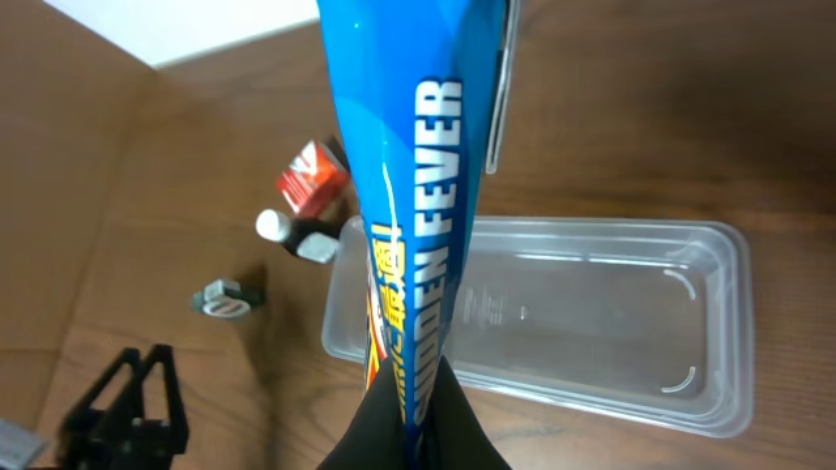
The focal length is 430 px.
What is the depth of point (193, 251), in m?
0.683
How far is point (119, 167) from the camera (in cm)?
88.3
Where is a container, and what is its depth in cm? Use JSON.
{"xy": [605, 328], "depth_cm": 37.5}
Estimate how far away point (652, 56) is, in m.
0.419
